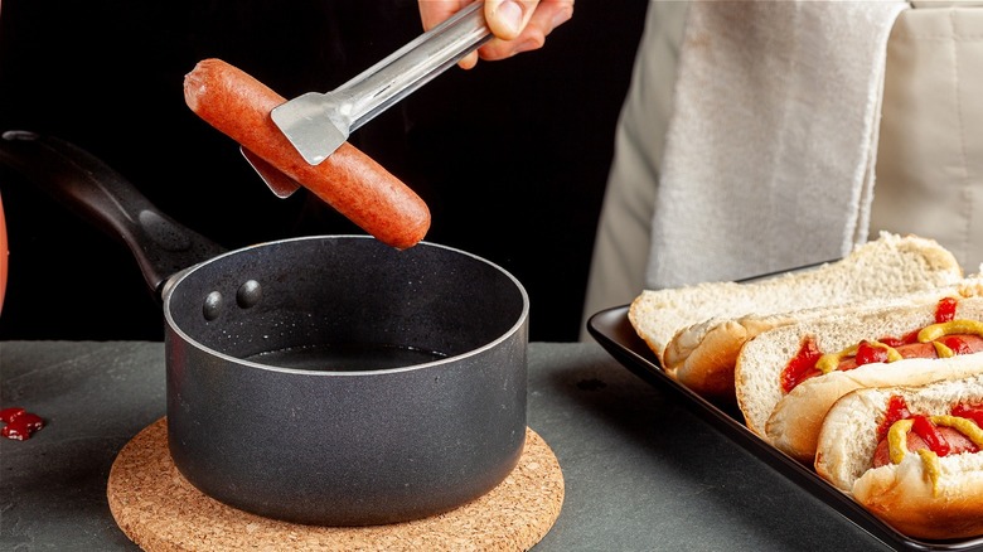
Along the viewing direction, how far away is the white bread bun at (766,304) (centimeters)? -> 90.6cm
depth of the hot dog sausage at (323,179)
(in centimeters) -> 68.2cm
what is distance of the surface at (151,453) to the camera
(in centimeters) -> 75.0cm
how far is it the white bread bun at (766,304) to the hot dog sausage at (323,179)
(in centimeters) -> 31.3cm
